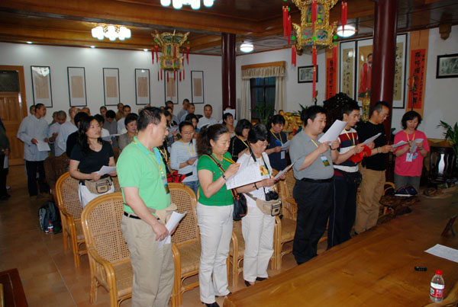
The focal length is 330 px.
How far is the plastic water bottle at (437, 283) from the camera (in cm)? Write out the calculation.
Edge pixels: (437, 269), (436, 302)
Actual span ≈ 14.5 cm
Span in pixels = √((437 - 436)² + (302 - 269)²) = 33 px
Distance = focal length × actual span / span in pixels = 330 × 14.5 / 33 = 145.0 cm
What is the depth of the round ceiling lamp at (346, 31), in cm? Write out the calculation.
Edge pixels: (336, 30), (356, 30)
Actual span ≈ 39.1 cm
Span in pixels = 356 - 336 = 20 px
Distance = focal length × actual span / span in pixels = 330 × 39.1 / 20 = 645.1 cm
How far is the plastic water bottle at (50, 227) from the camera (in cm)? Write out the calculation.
Edge pixels: (50, 220), (49, 233)
Actual span ≈ 16.3 cm
Span in pixels = √((50 - 49)² + (233 - 220)²) = 13 px
Distance = focal length × actual span / span in pixels = 330 × 16.3 / 13 = 413.8 cm
